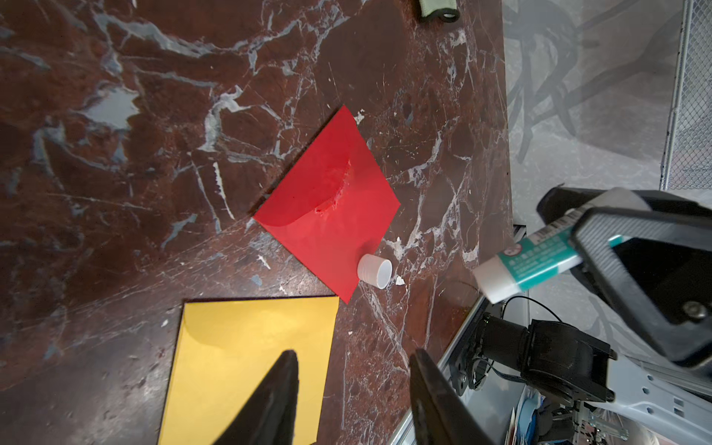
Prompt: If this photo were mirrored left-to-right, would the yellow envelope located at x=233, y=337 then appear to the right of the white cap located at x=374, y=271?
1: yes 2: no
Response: 1: yes

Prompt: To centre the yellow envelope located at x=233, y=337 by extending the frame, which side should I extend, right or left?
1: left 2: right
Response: 1: left

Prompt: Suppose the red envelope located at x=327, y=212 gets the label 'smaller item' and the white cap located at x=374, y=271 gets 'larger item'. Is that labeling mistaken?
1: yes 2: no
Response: 1: yes

